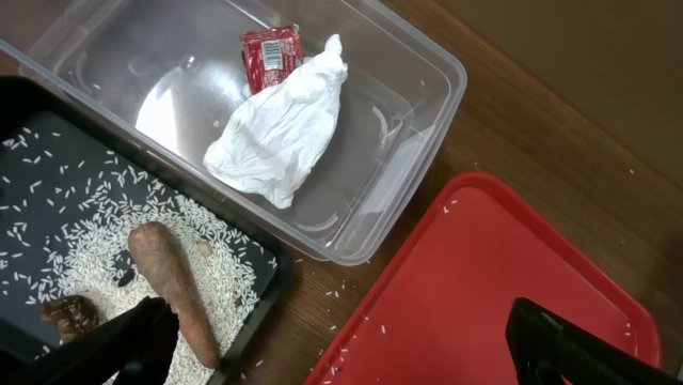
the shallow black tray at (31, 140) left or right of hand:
left
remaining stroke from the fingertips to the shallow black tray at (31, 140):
20.7 centimetres
